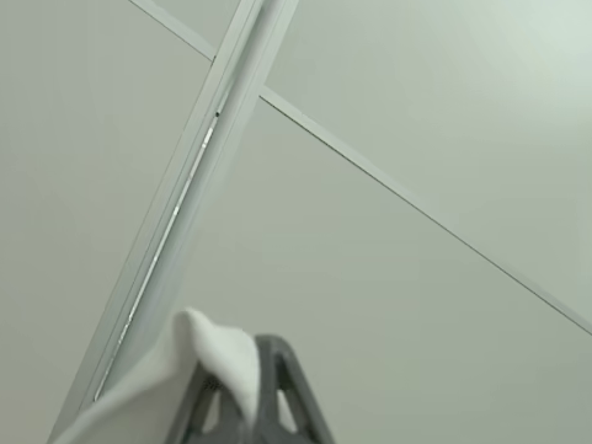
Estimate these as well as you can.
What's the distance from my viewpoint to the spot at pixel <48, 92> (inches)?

Estimated at 25.7 in.

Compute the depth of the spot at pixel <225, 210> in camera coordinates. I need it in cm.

It's about 74.4 cm away.

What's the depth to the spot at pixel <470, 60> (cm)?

About 100.4 cm from the camera.

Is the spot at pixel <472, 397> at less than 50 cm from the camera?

Nope

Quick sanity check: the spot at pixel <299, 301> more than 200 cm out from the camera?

Nope

